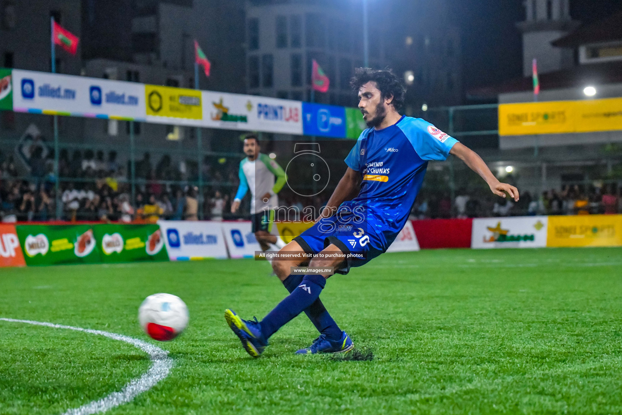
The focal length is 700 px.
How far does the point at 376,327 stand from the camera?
608 centimetres

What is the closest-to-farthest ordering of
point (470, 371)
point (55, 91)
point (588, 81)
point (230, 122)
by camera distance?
1. point (470, 371)
2. point (55, 91)
3. point (230, 122)
4. point (588, 81)

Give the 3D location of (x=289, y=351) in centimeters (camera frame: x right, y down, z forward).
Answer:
(-15, 100, 490)

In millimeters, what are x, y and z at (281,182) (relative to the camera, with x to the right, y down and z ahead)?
(-502, -413, 11844)

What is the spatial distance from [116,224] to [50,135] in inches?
968

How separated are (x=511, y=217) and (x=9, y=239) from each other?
15242 millimetres

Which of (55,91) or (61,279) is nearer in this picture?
(61,279)

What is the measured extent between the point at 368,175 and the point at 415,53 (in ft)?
198

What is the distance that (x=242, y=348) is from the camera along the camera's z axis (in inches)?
200

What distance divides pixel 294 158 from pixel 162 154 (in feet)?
17.7

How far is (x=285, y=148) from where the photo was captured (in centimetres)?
4341

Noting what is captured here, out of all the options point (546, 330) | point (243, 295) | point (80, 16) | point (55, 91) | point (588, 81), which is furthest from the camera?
point (80, 16)

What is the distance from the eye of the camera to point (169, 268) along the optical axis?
49.7 ft

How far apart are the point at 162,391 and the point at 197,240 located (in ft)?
50.6

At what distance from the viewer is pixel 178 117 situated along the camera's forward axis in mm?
18234

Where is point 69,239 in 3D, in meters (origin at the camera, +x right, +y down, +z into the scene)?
(-5.70, 0.75, 16.61)

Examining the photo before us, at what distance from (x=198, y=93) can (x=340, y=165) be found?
7071 millimetres

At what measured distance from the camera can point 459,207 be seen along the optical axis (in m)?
24.5

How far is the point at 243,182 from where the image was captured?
11.9 meters

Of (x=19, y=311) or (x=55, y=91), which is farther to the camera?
(x=55, y=91)

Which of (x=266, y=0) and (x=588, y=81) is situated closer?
(x=588, y=81)

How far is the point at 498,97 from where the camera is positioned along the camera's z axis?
1447 inches

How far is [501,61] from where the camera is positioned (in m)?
54.5
